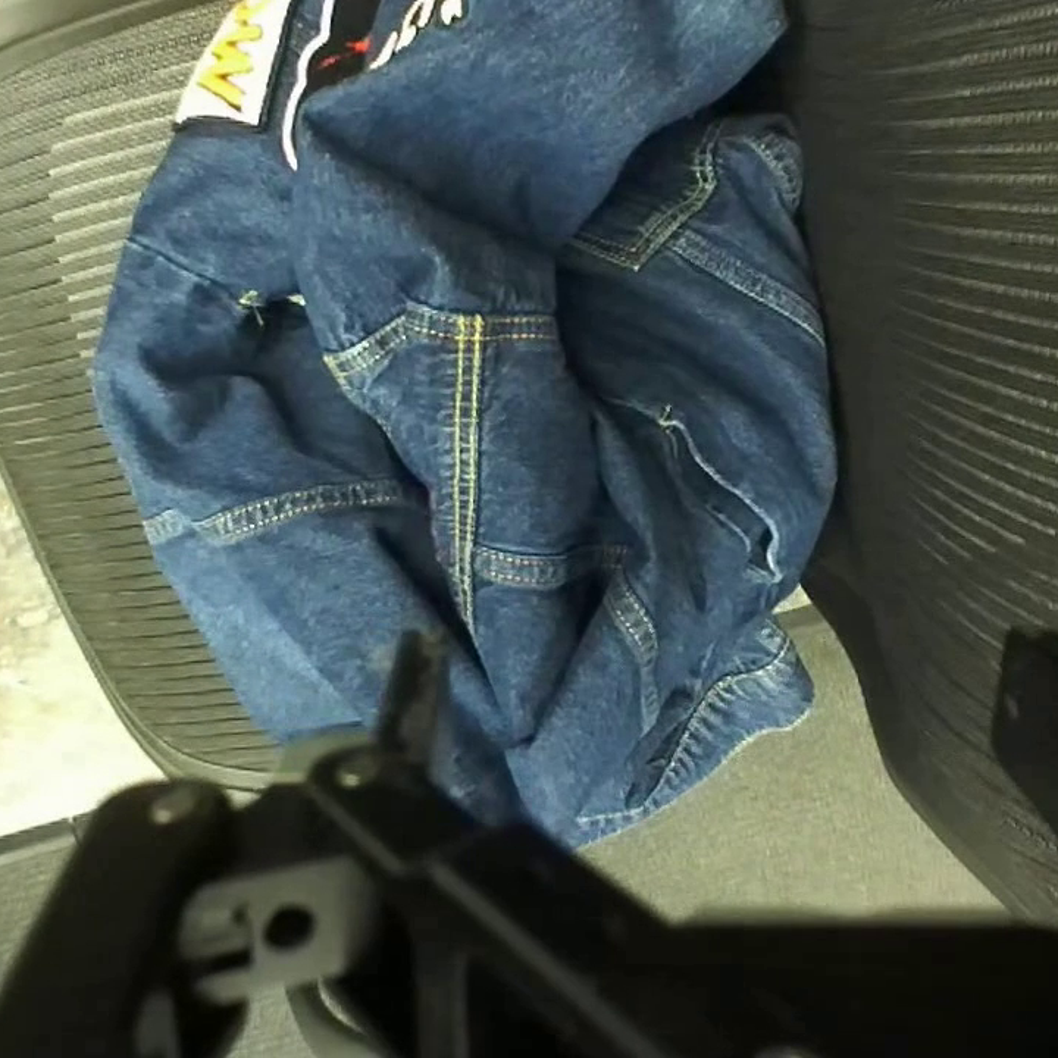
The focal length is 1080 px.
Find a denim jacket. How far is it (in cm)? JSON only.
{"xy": [450, 426], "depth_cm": 42.4}
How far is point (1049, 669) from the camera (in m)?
0.145
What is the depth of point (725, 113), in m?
0.490
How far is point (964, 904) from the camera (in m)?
1.282
